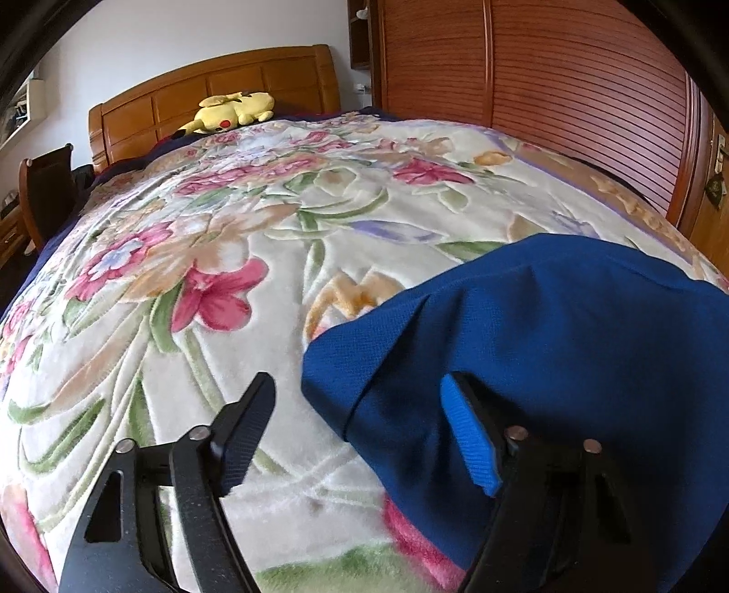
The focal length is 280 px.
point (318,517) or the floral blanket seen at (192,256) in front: point (318,517)
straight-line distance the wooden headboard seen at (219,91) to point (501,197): 145.2 cm
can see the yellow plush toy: true
